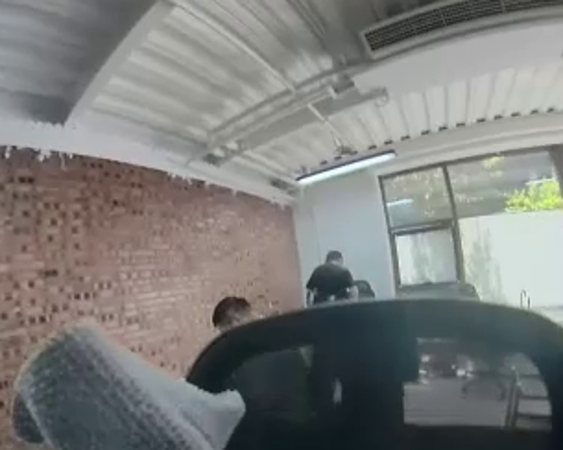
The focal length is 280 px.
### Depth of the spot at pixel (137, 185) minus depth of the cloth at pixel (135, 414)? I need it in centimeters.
208 centimeters more distance.

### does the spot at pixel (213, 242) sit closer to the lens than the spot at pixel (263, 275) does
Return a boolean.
True

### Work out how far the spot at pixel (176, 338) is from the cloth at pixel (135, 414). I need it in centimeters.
Straight line: 233 centimeters.

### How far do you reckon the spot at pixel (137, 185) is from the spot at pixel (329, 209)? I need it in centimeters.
About 266 centimeters apart.

